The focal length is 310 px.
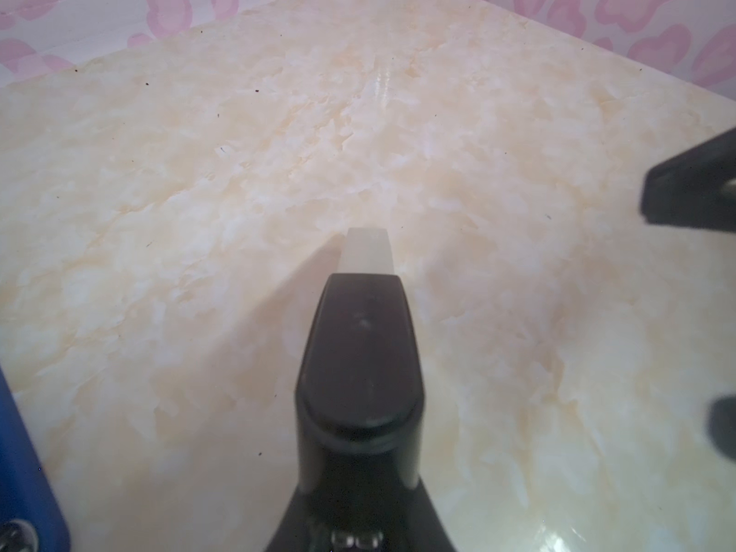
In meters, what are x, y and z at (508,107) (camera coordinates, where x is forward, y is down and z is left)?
(0.322, -0.162, -0.145)

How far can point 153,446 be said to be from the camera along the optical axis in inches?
5.81

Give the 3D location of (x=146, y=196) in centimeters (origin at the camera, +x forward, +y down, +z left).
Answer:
(22.8, -5.7, 16.7)

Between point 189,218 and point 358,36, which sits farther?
point 358,36

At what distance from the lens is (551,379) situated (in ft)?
0.590

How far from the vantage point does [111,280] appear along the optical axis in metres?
0.190

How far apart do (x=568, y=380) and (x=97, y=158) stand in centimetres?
37.2

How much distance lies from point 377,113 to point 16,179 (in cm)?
29.9

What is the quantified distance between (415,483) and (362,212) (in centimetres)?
18.9

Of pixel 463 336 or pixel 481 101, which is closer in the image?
pixel 463 336

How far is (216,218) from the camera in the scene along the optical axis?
0.222m

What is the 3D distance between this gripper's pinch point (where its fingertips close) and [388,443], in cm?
4.6

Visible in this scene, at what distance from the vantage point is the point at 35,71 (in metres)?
0.316

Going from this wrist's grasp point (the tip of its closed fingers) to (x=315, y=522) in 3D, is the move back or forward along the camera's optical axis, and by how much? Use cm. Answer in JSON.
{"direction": "back", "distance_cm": 3.4}

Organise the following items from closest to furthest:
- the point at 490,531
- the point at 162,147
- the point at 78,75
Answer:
1. the point at 490,531
2. the point at 162,147
3. the point at 78,75

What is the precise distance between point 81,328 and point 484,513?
0.770 feet

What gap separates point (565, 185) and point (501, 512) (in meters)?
0.237

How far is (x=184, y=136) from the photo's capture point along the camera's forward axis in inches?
10.44

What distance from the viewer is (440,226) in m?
0.233

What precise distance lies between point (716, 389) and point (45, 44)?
62.7 centimetres

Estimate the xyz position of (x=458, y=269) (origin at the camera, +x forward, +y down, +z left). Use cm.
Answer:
(21.4, -0.4, -6.1)

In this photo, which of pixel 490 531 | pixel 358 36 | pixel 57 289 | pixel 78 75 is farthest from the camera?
pixel 358 36

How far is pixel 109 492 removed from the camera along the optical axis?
0.137 meters

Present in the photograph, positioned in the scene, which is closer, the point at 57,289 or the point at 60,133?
the point at 57,289

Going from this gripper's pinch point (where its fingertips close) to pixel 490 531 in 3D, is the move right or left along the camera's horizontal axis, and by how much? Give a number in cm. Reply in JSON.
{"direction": "right", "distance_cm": 5.9}

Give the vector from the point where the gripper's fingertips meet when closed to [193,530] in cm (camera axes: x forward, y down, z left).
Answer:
(3.9, 5.4, 7.3)

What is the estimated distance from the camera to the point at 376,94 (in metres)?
0.319
